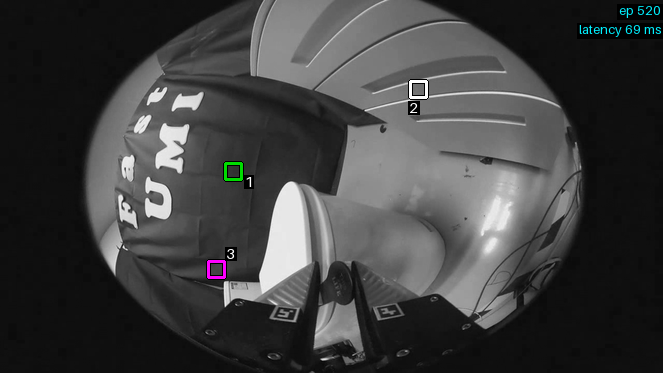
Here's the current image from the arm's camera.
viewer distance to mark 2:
17 centimetres
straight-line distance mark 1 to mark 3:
82 centimetres
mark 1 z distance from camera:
91 centimetres
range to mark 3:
87 centimetres
